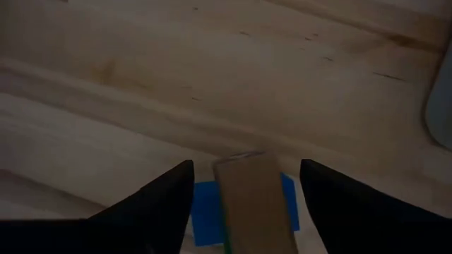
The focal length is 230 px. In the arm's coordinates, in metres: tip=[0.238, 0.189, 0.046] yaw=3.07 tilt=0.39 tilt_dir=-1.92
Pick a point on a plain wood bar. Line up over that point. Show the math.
Plain wood bar: pixel (251, 197)
Where the gripper would land: (248, 169)
Error right in the picture: about -0.003 m
Error up in the picture: about -0.008 m
Picture right, in the arm's axes = (cos(yaw), sin(yaw)) = (cos(3.07), sin(3.07)) = (-0.997, 0.072)
Picture up, in the arm's axes = (-sin(yaw), cos(yaw)) = (-0.072, -0.997)
Move = error right * picture right + error up * picture up = -0.003 * (-0.997, 0.072) + (-0.008) * (-0.072, -0.997) = (0.004, 0.008) m
New position = tip + move = (0.238, 0.189) + (0.004, 0.008) = (0.242, 0.197) m
Length of the move = sqrt(0.004^2 + 0.008^2) = 0.009 m
Lined up before moving (within 0.02 m)? 0.009 < 0.02, so yes
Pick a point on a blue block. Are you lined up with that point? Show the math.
Blue block: pixel (201, 212)
Where the gripper would land: (248, 169)
Error right in the picture: about -0.022 m
Error up in the picture: about -0.028 m
Picture right, in the arm's axes = (cos(yaw), sin(yaw)) = (cos(3.07), sin(3.07)) = (-0.997, 0.072)
Picture up, in the arm's axes = (-sin(yaw), cos(yaw)) = (-0.072, -0.997)
Move = error right * picture right + error up * picture up = -0.022 * (-0.997, 0.072) + (-0.028) * (-0.072, -0.997) = (0.024, 0.026) m
New position = tip + move = (0.238, 0.189) + (0.024, 0.026) = (0.262, 0.215) m
Length of the move = sqrt(0.024^2 + 0.026^2) = 0.035 m
Lined up (within 0.02 m)? 0.035 >= 0.02, so no
